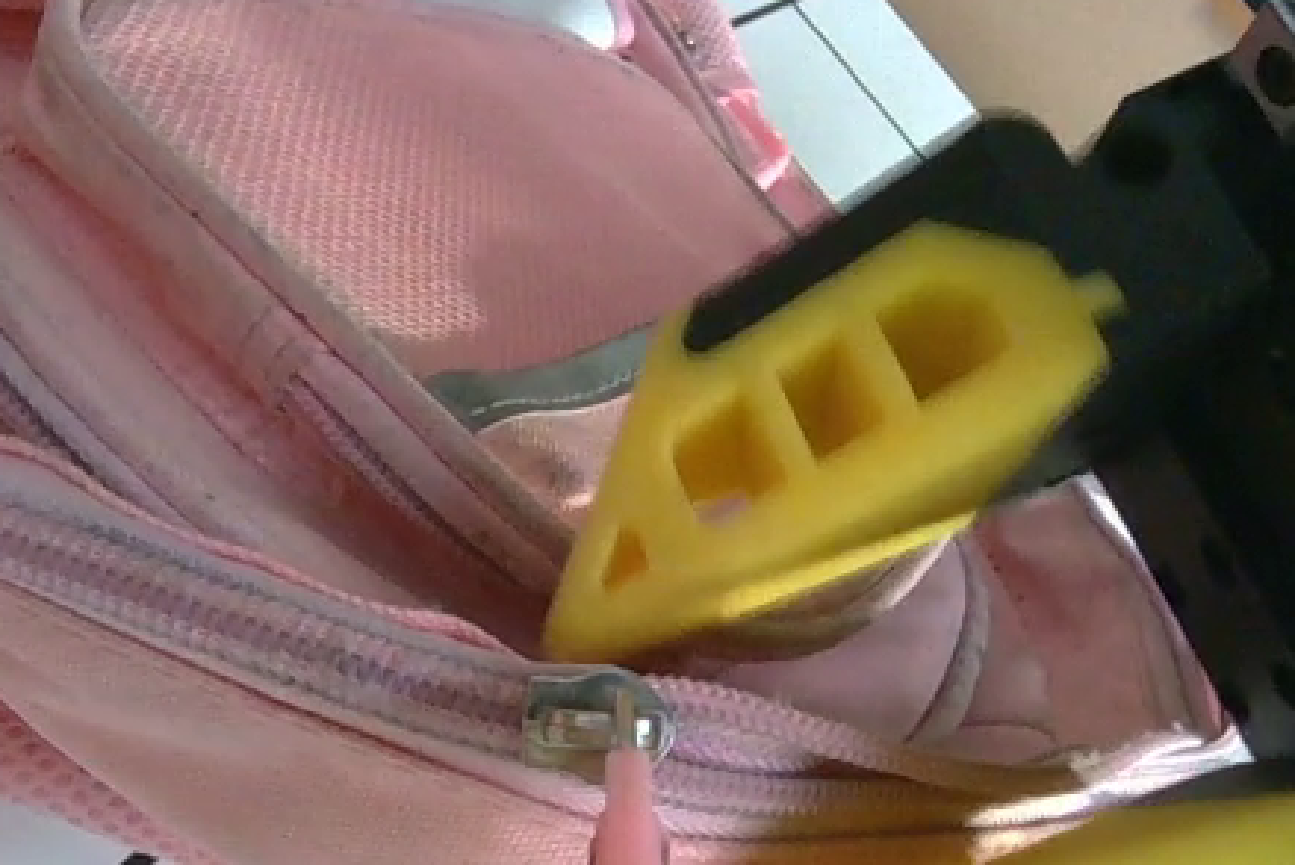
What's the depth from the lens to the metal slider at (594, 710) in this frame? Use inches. 3.9
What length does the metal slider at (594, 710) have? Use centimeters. 1.3
